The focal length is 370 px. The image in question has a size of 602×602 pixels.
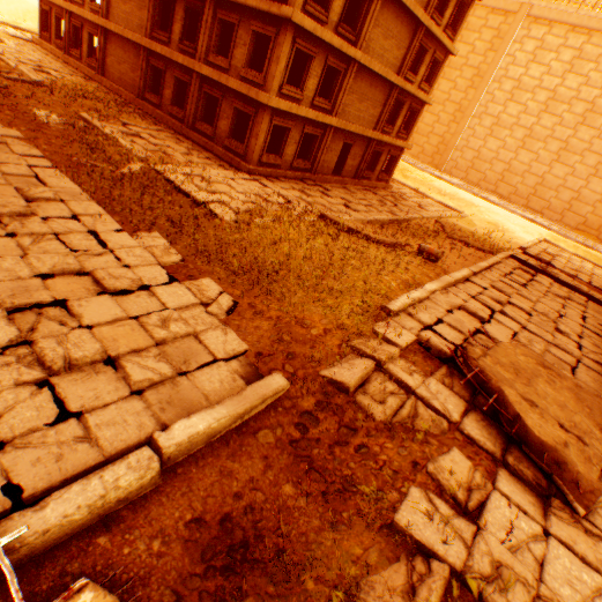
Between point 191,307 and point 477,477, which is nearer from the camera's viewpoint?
point 477,477

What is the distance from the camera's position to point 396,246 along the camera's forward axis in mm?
13474

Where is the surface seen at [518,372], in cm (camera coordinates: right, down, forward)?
(452, 150, 774)

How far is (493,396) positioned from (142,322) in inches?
259

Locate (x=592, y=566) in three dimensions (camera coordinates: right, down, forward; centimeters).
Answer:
(381, 349, 483)

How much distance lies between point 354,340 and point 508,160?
47.6 m

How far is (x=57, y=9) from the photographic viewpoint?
26.4m

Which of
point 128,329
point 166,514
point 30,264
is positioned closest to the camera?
point 166,514

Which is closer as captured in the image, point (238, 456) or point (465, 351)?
point (238, 456)

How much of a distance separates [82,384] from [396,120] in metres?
25.6

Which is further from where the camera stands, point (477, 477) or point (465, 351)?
point (465, 351)

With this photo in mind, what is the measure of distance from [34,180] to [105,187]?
1.85 metres

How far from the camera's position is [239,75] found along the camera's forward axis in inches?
674

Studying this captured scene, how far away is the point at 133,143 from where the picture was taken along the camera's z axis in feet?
51.0

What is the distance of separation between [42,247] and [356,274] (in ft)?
23.9

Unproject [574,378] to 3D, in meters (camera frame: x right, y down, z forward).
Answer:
(7.18, 2.05, 9.77)

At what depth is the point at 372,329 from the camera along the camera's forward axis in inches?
324

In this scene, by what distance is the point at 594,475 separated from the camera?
5.86m

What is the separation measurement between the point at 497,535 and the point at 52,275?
27.5 feet

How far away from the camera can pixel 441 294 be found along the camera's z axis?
11.3 metres

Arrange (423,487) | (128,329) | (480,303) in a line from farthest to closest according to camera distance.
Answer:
(480,303), (128,329), (423,487)

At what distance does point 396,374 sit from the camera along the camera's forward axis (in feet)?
23.3

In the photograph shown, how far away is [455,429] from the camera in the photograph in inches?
256
